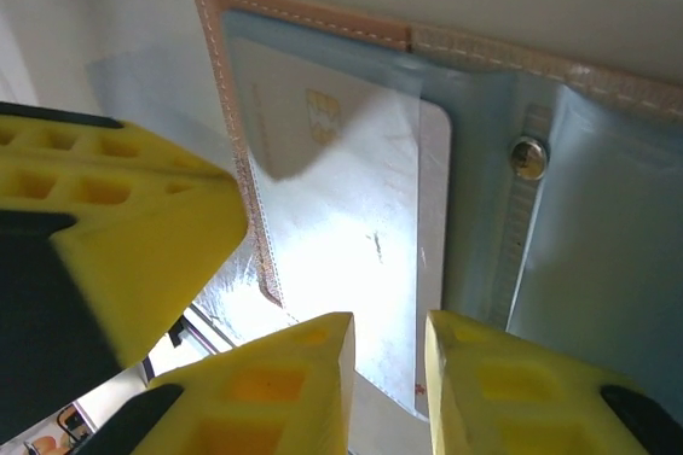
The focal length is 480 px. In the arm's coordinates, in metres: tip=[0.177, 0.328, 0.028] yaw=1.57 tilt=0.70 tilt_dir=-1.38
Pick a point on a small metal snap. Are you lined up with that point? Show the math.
Small metal snap: at (527, 157)
Spot straight below the gripper: (414, 310)
Error right in the image ≈ 0.016 m
Error up in the image ≈ 0.043 m
Image right, in the arm's axes = (cos(yaw), sin(yaw)) = (cos(1.57), sin(1.57)) = (0.001, 1.000)
Image up, in the arm's axes = (-sin(yaw), cos(yaw)) = (-1.000, 0.001)
Move = error right * image right + error up * image up = 0.016 * (0.001, 1.000) + 0.043 * (-1.000, 0.001) = (-0.043, 0.016) m
Goal = tip + move = (0.177, 0.328) + (-0.043, 0.016) = (0.134, 0.344) m
Length of the move = sqrt((-0.043)^2 + 0.016^2) = 0.046 m
Lined up (within 0.02 m)? 0.046 >= 0.02, so no
